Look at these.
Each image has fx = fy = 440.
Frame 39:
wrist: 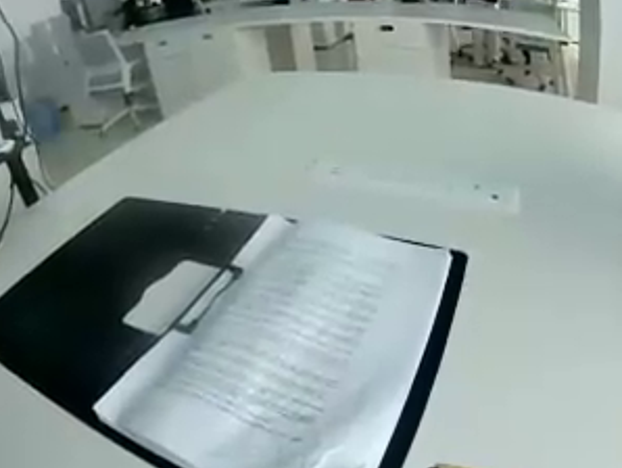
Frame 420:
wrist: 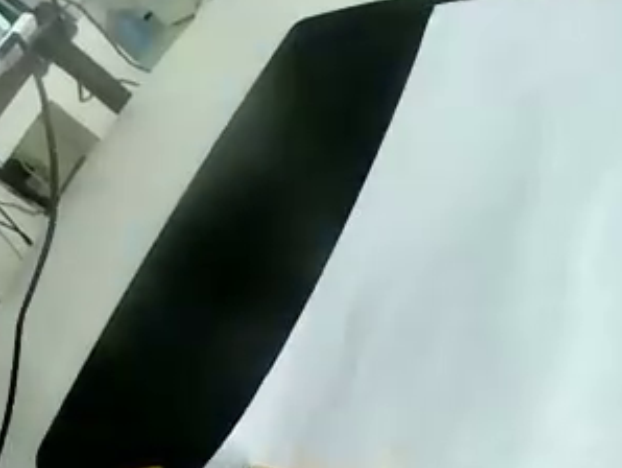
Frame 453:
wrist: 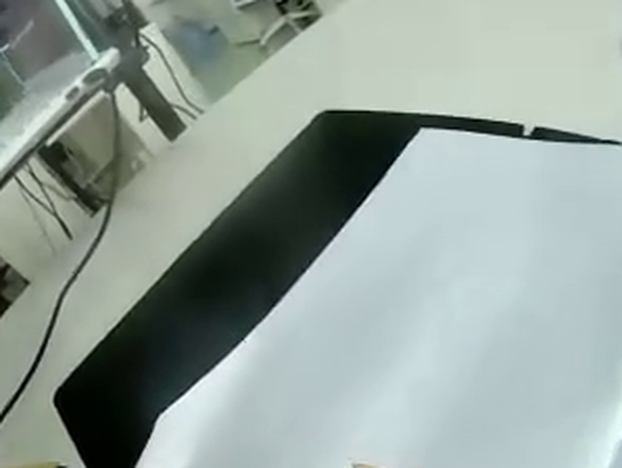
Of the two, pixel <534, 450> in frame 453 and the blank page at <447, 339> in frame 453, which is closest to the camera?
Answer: Pixel <534, 450> in frame 453
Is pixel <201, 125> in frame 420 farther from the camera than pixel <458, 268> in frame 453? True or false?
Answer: True
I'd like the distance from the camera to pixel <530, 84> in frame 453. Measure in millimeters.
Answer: 289 mm
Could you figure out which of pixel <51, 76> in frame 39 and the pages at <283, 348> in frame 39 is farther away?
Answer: Pixel <51, 76> in frame 39
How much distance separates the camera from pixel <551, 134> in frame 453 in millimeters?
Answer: 244 mm
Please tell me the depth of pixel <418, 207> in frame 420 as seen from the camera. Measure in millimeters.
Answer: 136 mm
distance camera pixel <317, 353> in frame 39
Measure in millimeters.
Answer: 335 mm
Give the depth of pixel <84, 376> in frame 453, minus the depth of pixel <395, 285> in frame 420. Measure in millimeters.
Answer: 129 mm
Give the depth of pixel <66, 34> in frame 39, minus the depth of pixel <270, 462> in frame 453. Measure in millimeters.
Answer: 2932 mm
